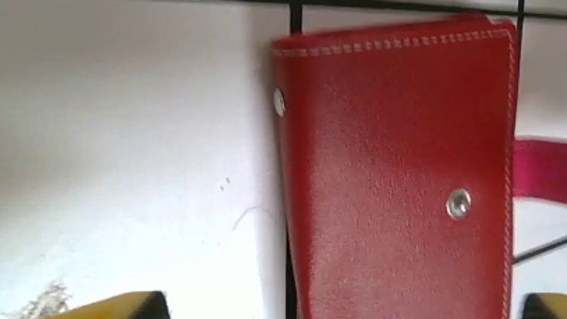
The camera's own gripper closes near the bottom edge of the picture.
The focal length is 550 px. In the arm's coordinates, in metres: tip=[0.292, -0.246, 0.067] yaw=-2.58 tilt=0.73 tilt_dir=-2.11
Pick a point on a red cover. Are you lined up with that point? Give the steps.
Red cover: at (397, 120)
Spot straight below the gripper: (200, 226)
Error right in the picture ~ 0.051 m
Error up in the picture ~ 0.023 m
Picture right, in the arm's axes = (cos(yaw), sin(yaw)) = (cos(-2.58), sin(-2.58)) = (-0.846, -0.533)
Picture up, in the arm's axes = (-sin(yaw), cos(yaw)) = (0.533, -0.846)
Move = error right * picture right + error up * picture up = 0.051 * (-0.846, -0.533) + 0.023 * (0.533, -0.846) = (-0.031, -0.047) m
Goal = tip + move = (0.292, -0.246) + (-0.031, -0.047) = (0.261, -0.293) m
Length of the move = sqrt((-0.031)**2 + (-0.047)**2) = 0.056 m
Lined up (within 0.02 m)? 0.056 >= 0.02, so no
